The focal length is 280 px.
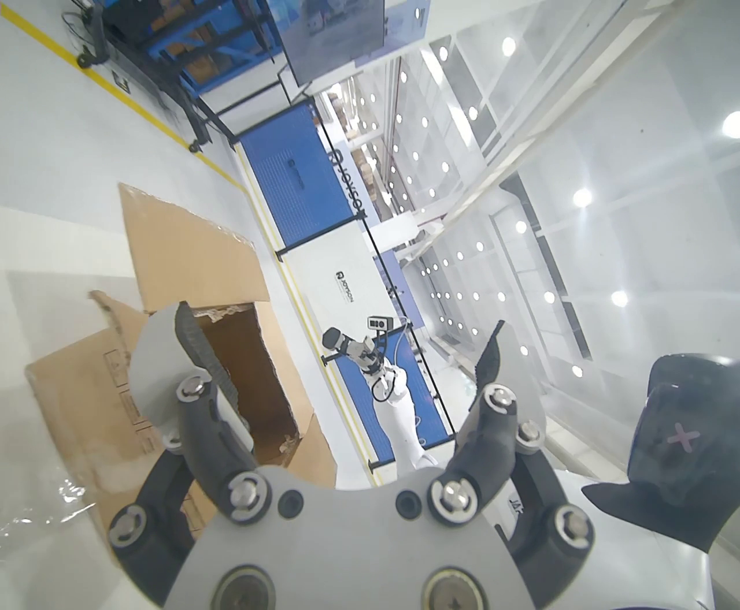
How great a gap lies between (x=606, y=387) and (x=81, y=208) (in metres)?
6.77

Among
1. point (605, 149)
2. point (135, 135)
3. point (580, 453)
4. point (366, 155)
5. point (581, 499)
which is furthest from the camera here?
point (366, 155)

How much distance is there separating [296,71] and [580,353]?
6.02m

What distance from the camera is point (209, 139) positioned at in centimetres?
249.6

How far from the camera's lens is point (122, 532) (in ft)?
0.20

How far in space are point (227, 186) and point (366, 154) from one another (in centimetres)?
543.6

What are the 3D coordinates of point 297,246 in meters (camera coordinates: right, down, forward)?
(-0.684, -0.764, 3.345)

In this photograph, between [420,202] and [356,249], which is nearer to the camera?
[356,249]

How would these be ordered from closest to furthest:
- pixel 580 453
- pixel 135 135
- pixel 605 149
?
1. pixel 135 135
2. pixel 605 149
3. pixel 580 453

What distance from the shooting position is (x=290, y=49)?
6.379 ft

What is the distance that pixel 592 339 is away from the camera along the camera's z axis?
14.880 ft

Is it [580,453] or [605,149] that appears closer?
[605,149]

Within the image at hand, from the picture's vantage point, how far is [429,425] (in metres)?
3.31

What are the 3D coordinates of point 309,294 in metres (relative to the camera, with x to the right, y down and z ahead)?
(-0.539, -0.191, 3.375)

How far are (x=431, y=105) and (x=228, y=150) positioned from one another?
4.23 metres

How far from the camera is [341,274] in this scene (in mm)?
3299

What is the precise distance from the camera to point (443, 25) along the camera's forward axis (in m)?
2.67

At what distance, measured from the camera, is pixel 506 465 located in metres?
0.07

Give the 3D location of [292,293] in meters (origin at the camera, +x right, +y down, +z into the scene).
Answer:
(-0.745, -0.198, 3.376)

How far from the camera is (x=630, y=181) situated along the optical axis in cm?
335.9

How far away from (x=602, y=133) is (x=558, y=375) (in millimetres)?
4321

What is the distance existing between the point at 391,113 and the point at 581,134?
3.97 meters

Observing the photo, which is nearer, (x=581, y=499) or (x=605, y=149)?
(x=581, y=499)
